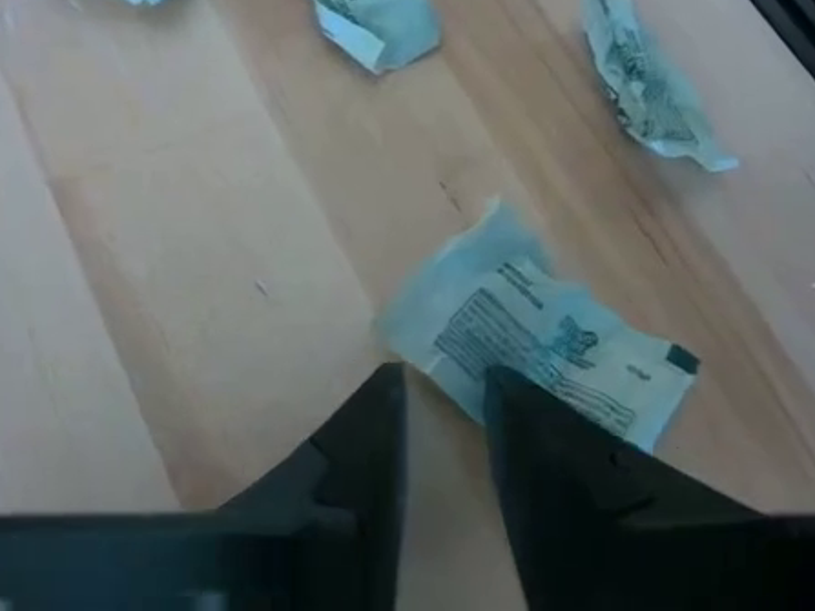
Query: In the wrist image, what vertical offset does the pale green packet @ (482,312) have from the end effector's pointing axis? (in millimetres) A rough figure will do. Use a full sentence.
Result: Relative to where the jaws point in the wrist view, the pale green packet @ (482,312) is 14 mm up.
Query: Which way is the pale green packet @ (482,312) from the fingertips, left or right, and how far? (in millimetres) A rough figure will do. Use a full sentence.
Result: The horizontal offset in the image from the tool tip to the pale green packet @ (482,312) is 6 mm to the right.
